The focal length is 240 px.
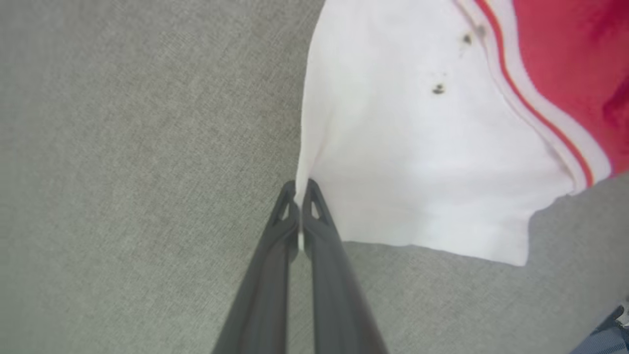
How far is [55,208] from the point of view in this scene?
0.161 meters

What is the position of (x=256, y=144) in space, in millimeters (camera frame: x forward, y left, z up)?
(132, 31, 14)

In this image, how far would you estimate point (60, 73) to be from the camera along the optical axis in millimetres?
149

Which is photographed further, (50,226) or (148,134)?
(50,226)

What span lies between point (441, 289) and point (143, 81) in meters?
0.209

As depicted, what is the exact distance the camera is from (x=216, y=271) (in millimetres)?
145

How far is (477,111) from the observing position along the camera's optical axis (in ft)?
0.358

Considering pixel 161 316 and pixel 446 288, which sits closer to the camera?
pixel 446 288

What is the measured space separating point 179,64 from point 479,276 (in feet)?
0.677

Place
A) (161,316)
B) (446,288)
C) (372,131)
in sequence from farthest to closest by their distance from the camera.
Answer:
(161,316), (446,288), (372,131)

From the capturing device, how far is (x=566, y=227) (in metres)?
0.126

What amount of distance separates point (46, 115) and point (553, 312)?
0.351m

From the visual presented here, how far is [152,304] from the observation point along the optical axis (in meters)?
0.155

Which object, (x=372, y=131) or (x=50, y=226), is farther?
(x=50, y=226)

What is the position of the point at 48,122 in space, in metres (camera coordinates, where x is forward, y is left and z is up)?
(0.154, 0.182, 0.032)

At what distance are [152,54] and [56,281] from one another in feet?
0.607

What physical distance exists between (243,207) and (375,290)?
8.9 centimetres

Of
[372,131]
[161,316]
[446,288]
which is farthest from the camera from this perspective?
[161,316]

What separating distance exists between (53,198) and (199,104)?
0.135m

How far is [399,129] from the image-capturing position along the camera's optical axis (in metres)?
0.111

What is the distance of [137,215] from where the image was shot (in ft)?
0.486

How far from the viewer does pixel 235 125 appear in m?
0.132

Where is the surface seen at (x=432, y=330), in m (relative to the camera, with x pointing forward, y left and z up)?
(0.139, -0.070, -0.096)
